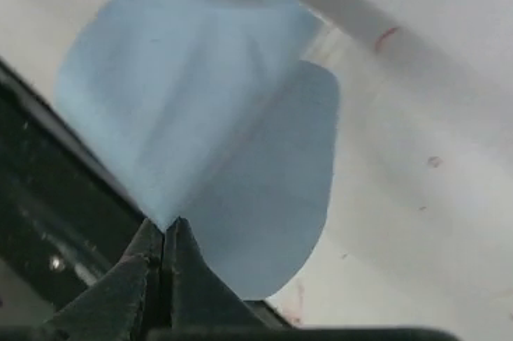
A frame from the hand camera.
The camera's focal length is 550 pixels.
Q1. How far forward must the end effector still travel before its fingertips draw level with the light-blue cloth at <174, 88>?
(1) 1.0 in
(2) 3.1 in
(3) 1.7 in
(4) 5.6 in
A1. 1

Q2. pointing line of jaws within 0.68 in of the light-blue cloth at <174, 88>
(1) Yes
(2) No
A2. 2

